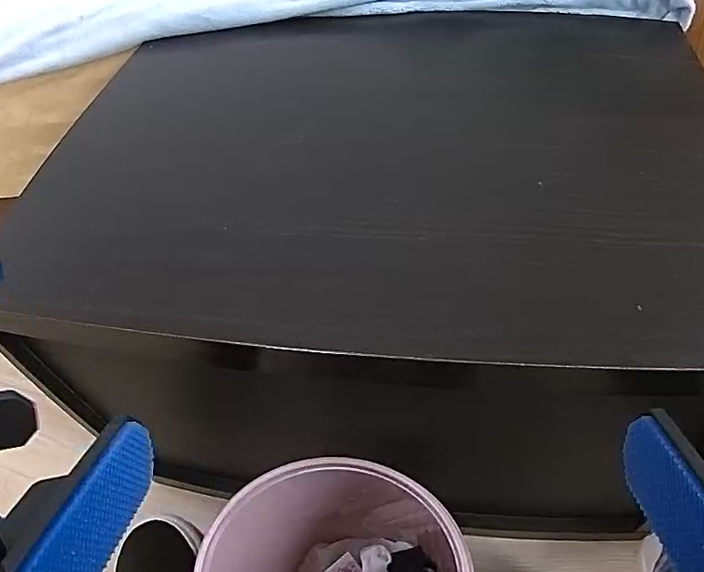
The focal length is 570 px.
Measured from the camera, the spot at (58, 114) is 28.1 inches away.
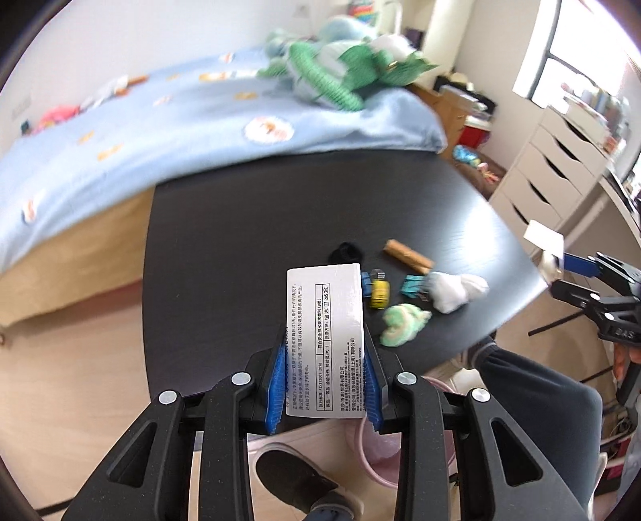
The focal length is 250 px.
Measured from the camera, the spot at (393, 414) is 2.5 inches away.
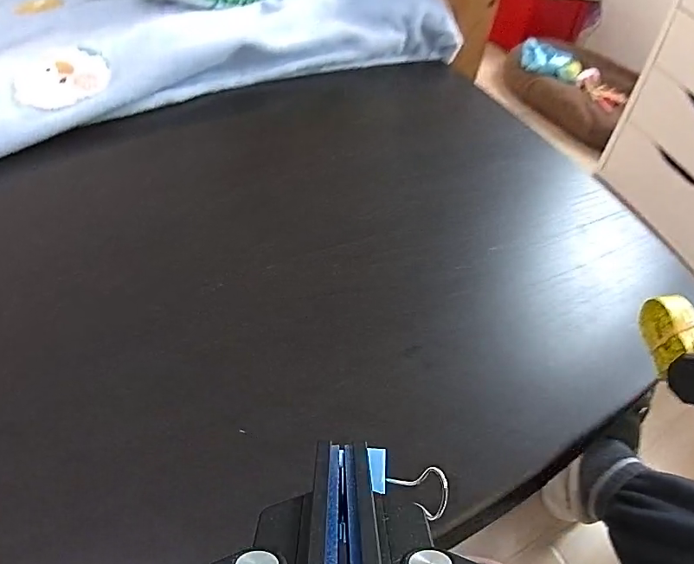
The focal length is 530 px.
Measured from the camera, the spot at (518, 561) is 22.4 inches away.
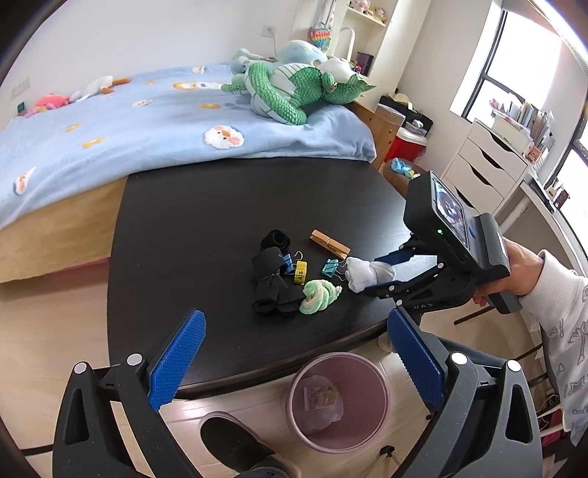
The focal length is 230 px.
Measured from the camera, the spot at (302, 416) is 17.5 inches away.
